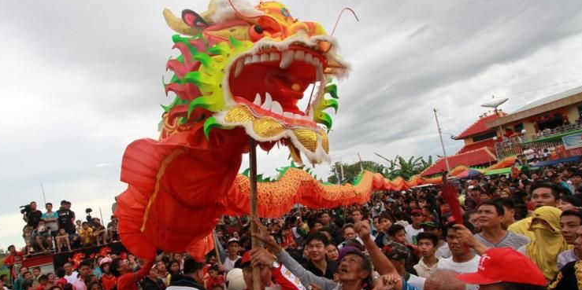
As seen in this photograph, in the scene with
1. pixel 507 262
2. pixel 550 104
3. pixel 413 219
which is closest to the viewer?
pixel 507 262

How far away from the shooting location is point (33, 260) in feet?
25.0

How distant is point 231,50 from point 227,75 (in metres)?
0.19

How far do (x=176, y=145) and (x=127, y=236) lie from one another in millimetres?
1350

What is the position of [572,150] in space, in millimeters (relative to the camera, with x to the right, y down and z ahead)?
(12276, 238, 16368)

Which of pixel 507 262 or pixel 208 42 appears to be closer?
pixel 507 262

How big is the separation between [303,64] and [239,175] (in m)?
4.10

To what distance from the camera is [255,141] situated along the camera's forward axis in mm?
2699

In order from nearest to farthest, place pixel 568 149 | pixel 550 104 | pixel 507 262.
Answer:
pixel 507 262
pixel 568 149
pixel 550 104

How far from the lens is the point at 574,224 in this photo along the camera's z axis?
85.3 inches

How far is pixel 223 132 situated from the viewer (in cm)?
288

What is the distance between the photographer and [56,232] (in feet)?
27.5

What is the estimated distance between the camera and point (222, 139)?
2.94 meters

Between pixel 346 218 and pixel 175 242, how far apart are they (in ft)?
26.3

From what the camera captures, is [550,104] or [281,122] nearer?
[281,122]

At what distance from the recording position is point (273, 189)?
7.98m

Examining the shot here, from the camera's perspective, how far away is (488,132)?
26984mm

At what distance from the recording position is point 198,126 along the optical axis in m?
2.90

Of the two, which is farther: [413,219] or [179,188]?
[413,219]

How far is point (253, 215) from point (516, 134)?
24461 millimetres

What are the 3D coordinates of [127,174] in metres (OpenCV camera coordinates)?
(-1.34, 0.24, 3.13)

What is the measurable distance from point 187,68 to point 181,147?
2.04 feet

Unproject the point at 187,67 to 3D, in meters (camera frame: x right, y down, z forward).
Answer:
(-0.82, -0.61, 3.00)
